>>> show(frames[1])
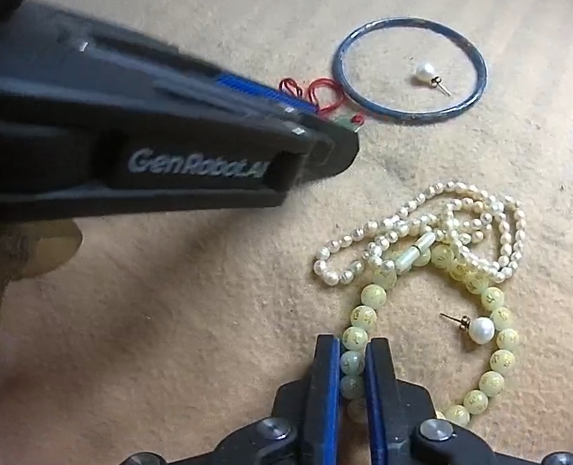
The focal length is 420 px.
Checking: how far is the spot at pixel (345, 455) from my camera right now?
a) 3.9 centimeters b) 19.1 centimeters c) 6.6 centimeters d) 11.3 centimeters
d) 11.3 centimeters
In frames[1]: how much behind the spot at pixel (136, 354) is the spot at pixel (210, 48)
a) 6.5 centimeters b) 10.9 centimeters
a) 6.5 centimeters
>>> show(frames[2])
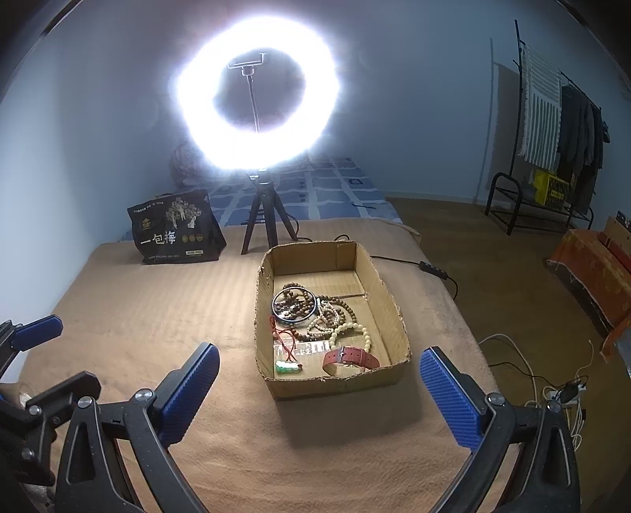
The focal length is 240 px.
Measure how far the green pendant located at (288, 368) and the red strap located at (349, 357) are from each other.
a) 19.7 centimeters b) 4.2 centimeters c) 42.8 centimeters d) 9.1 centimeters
d) 9.1 centimeters
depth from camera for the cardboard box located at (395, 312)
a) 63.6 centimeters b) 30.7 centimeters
b) 30.7 centimeters
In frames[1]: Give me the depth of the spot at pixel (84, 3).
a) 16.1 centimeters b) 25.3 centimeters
b) 25.3 centimeters
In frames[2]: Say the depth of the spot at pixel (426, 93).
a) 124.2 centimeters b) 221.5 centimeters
a) 124.2 centimeters
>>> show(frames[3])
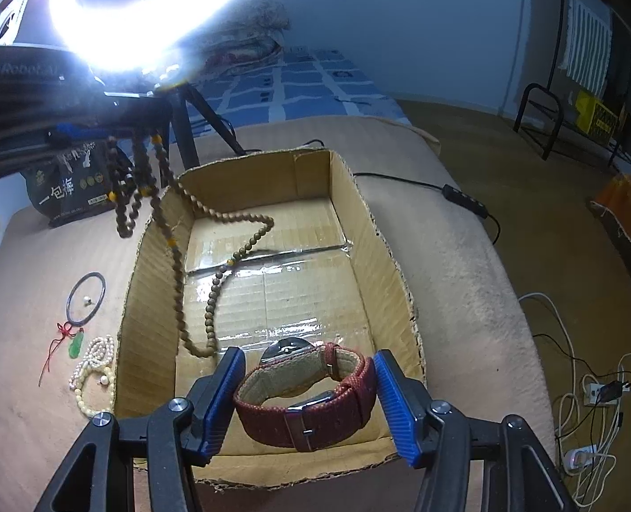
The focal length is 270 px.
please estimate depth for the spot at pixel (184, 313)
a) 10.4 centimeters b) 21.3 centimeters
b) 21.3 centimeters
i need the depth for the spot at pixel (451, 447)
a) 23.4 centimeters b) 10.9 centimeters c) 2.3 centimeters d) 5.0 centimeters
d) 5.0 centimeters
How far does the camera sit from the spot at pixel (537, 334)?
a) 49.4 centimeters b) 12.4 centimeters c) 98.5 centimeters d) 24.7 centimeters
a) 49.4 centimeters
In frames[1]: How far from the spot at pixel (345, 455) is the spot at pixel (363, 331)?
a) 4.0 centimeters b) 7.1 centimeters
a) 4.0 centimeters
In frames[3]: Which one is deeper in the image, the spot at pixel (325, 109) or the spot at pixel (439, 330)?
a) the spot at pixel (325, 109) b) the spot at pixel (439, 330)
a) the spot at pixel (325, 109)
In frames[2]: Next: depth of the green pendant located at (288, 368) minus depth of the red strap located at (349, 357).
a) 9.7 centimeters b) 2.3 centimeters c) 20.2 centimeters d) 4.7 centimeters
d) 4.7 centimeters
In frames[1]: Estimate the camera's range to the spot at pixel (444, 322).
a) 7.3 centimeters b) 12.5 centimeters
b) 12.5 centimeters
